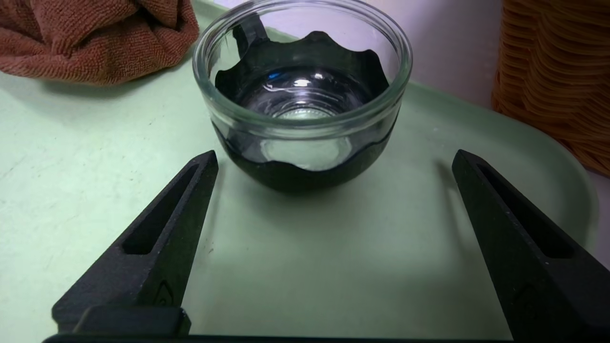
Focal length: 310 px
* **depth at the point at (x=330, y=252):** 11.9 cm
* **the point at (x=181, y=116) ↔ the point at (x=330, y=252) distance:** 10.3 cm
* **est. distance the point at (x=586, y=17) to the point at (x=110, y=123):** 19.4 cm
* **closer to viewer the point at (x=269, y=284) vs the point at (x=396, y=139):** the point at (x=269, y=284)
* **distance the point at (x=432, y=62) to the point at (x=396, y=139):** 7.5 cm
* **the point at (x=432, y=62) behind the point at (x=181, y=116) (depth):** 3.1 cm
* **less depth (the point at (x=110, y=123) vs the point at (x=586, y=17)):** the point at (x=586, y=17)
